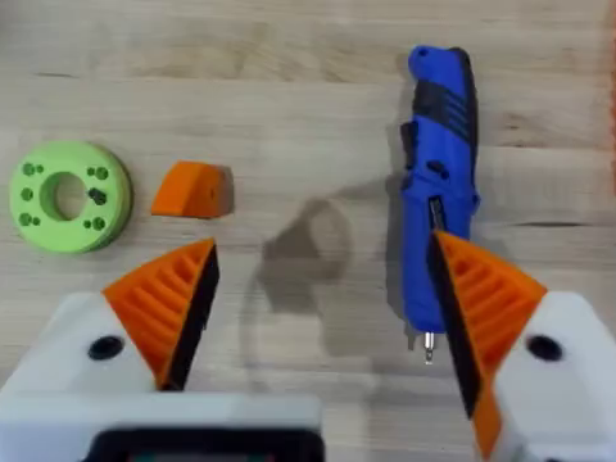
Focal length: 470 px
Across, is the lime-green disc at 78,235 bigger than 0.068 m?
yes

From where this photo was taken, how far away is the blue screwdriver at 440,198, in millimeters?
roughly 325 mm

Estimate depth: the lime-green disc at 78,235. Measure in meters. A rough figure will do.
roughly 0.36 m

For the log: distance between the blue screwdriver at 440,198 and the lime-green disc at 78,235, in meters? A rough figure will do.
roughly 0.27 m

